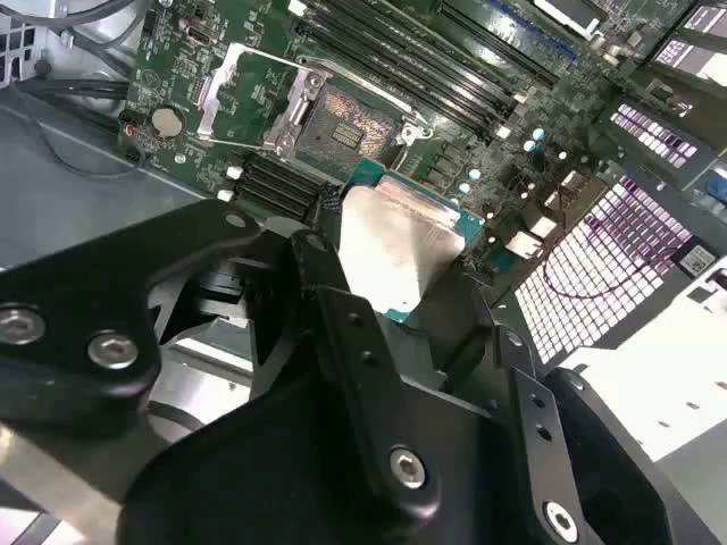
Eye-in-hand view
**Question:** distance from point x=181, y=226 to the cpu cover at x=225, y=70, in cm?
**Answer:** 19.0 cm

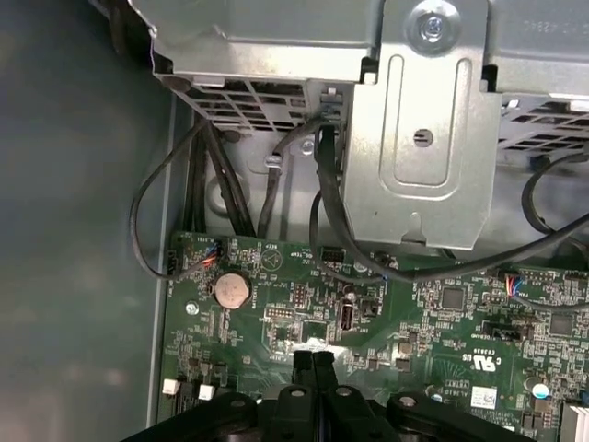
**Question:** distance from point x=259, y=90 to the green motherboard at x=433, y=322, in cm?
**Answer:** 15.2 cm

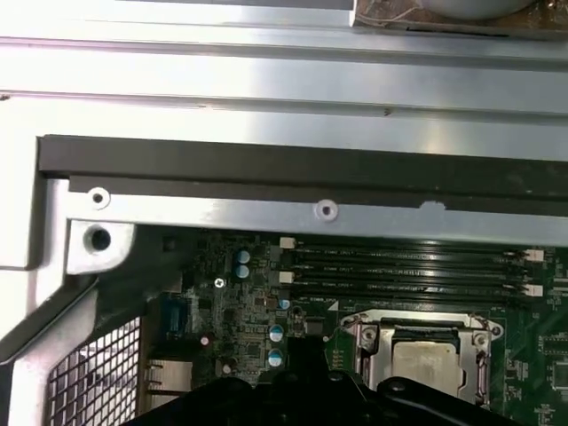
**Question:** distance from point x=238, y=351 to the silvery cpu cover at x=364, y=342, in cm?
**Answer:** 7.9 cm

